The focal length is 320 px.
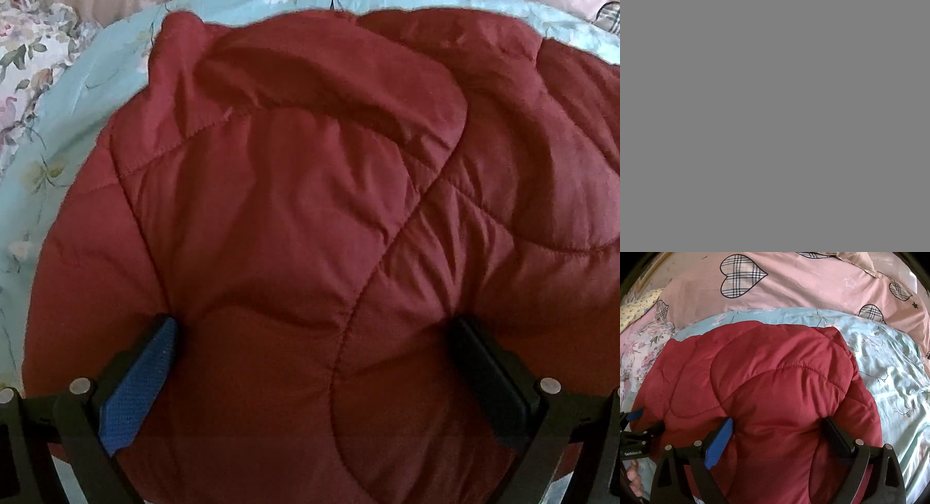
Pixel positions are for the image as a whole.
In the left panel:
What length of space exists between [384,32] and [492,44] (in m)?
0.072

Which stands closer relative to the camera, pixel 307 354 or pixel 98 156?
pixel 307 354

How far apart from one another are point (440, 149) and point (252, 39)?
129 mm

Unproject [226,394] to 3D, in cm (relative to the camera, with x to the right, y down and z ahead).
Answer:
(-2.7, 4.7, 9.5)

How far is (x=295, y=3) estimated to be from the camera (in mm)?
321

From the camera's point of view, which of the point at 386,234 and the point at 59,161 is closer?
the point at 386,234

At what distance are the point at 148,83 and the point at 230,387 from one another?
0.156 meters

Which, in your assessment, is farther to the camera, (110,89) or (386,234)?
(110,89)

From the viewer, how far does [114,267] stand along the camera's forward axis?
0.111m

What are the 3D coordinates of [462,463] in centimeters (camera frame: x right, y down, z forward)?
(5.0, 7.2, 8.0)

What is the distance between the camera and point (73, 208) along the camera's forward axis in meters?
0.116

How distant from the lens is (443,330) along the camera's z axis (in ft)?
0.335

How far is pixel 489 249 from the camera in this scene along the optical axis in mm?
99

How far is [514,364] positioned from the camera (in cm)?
7.5

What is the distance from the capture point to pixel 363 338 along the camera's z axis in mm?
98

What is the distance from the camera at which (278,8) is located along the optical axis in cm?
32.1

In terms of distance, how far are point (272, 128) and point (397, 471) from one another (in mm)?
132

